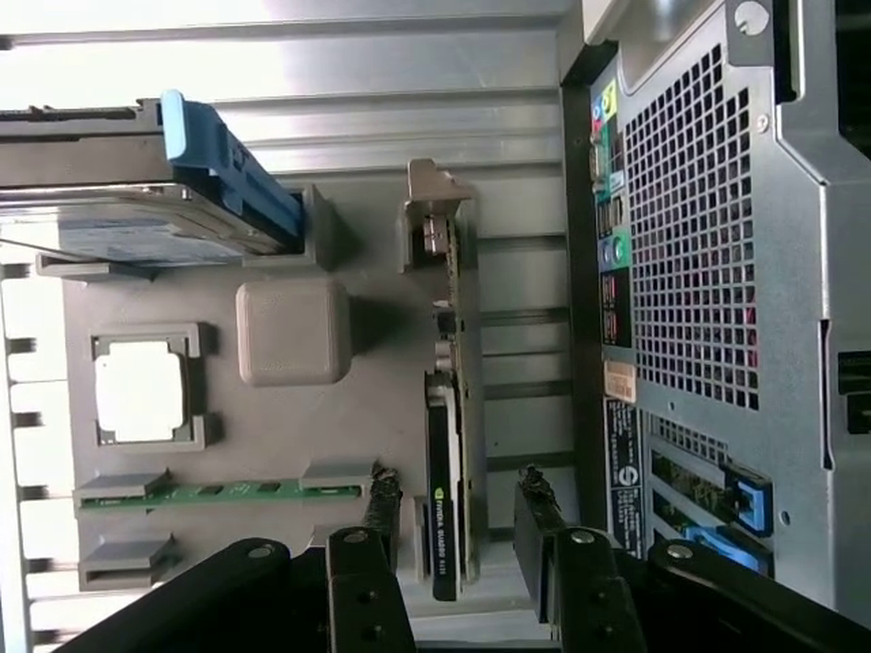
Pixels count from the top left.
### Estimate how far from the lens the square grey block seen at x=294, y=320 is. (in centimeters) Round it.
roughly 14 centimeters

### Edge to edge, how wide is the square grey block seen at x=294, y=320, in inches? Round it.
roughly 1 inch

